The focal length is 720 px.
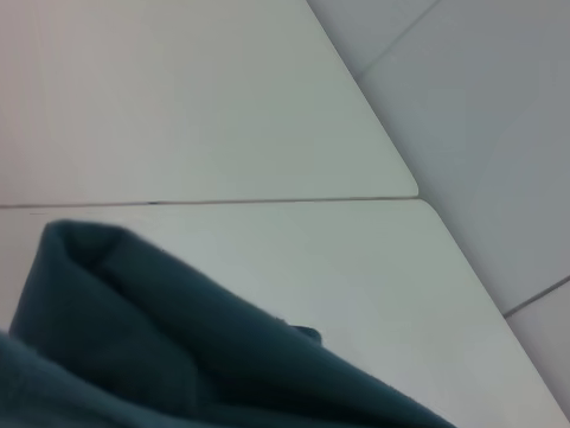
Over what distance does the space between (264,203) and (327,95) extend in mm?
281

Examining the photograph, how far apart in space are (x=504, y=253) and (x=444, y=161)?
13.5 cm

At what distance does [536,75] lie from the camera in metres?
0.820

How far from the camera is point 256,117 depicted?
741 millimetres

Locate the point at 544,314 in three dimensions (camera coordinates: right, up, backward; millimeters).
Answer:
(301, -117, -838)

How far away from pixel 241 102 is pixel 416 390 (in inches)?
13.01

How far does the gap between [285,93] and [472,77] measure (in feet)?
0.770

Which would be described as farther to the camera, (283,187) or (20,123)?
(283,187)

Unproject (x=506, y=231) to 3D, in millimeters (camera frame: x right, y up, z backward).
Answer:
(265, -21, -859)

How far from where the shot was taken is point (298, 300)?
611mm

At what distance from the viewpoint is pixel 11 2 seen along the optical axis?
58.0 cm

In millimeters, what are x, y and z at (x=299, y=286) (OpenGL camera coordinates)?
(12, -63, -623)

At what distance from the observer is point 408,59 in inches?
36.46

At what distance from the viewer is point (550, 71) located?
81.0 centimetres

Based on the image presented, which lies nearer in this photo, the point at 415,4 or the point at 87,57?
the point at 87,57

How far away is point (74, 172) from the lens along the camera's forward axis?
1.699 ft

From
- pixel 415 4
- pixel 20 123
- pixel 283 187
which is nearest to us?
pixel 20 123

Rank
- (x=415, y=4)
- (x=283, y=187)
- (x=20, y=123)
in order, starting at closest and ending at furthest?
(x=20, y=123) → (x=283, y=187) → (x=415, y=4)

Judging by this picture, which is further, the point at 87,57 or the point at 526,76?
the point at 526,76

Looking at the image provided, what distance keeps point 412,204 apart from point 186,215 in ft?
1.273

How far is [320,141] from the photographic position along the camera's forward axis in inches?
31.89

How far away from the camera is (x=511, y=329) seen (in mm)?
866

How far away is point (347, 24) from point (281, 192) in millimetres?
386
